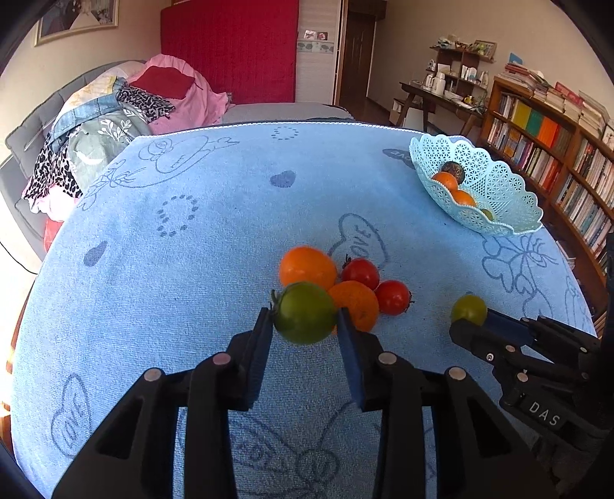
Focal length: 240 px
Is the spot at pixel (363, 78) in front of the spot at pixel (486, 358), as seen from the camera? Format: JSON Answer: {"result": false}
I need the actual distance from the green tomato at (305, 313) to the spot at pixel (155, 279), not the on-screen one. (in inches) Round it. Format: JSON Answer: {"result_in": 6}
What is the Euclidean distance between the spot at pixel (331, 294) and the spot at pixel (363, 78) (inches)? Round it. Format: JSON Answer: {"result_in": 216}
